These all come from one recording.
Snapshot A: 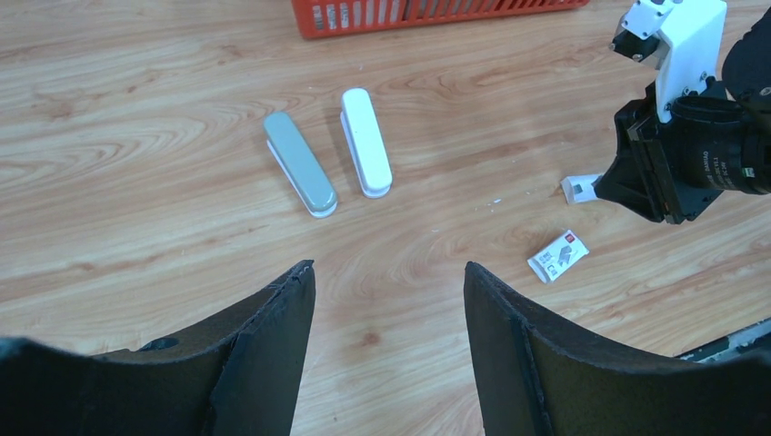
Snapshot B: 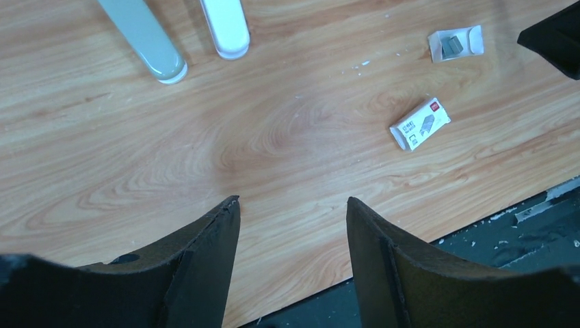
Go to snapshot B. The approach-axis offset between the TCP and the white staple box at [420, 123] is 14.3 centimetres.
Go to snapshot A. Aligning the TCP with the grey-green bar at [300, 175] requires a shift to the left.
